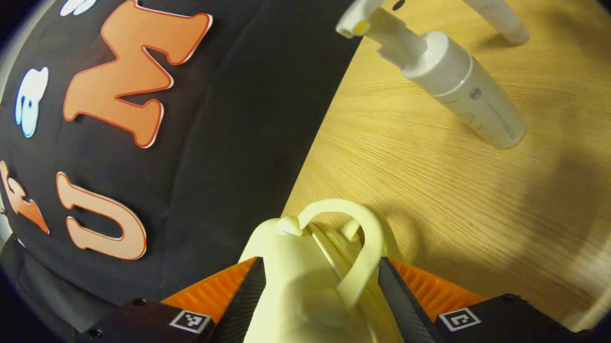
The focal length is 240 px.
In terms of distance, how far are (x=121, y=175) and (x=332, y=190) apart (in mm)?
547

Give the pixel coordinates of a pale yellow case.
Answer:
(310, 336)

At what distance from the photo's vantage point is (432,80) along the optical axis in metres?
0.141

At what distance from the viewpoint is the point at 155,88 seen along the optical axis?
0.446m

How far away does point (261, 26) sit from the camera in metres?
0.478

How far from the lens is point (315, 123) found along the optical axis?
653 millimetres

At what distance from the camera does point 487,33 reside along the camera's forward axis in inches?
7.78

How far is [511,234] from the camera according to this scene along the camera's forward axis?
0.150 metres

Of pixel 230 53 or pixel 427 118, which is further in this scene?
pixel 230 53

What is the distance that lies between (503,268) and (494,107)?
174 mm

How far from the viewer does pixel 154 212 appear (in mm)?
547

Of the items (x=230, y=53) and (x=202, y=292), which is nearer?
(x=202, y=292)

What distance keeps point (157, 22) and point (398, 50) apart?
614 mm

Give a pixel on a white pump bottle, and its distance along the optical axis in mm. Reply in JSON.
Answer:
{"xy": [460, 80], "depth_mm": 131}

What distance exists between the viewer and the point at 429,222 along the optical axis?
255 millimetres

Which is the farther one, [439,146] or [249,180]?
[249,180]

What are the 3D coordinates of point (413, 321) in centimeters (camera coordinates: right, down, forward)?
(4.6, 7.7, 7.4)

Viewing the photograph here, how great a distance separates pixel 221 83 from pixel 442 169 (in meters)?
0.525

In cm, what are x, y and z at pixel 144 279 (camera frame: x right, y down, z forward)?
(-58.1, 43.6, 59.4)
